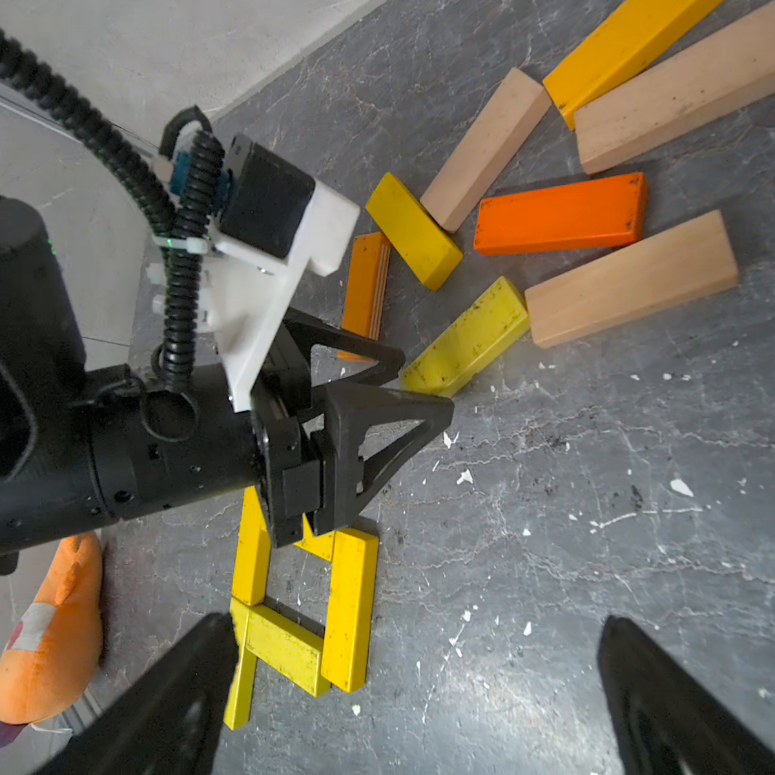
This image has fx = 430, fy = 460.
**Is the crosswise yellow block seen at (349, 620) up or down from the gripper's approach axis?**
down

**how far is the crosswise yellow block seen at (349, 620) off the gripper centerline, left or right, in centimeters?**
left 5.0 cm

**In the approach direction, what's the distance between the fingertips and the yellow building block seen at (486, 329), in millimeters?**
173 mm

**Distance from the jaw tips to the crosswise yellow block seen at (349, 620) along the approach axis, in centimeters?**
12.8 cm

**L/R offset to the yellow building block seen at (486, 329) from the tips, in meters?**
right 0.034 m

